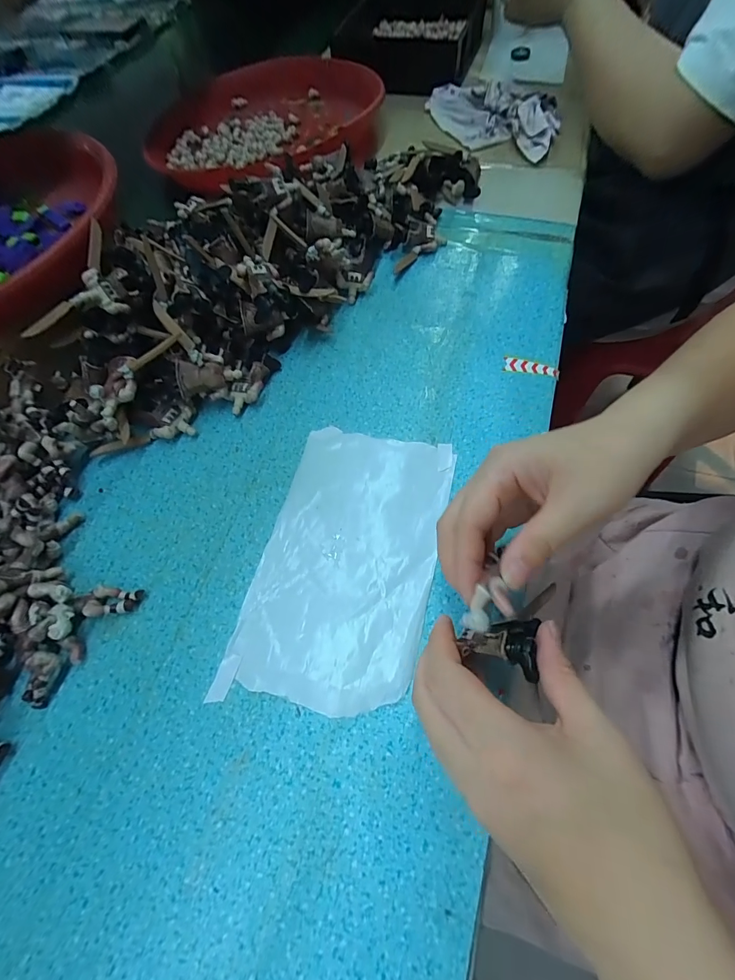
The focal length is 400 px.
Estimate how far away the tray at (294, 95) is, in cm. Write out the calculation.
Endpoints: (143, 148), (384, 96)
Real size ≈ 30.1 cm
Apparent size = √((384 − 143)² + (148 − 96)²) = 247 px
Distance from the camera = focal length × real size ÷ apparent size = 400 × 30.1 ÷ 247 = 48.7 cm
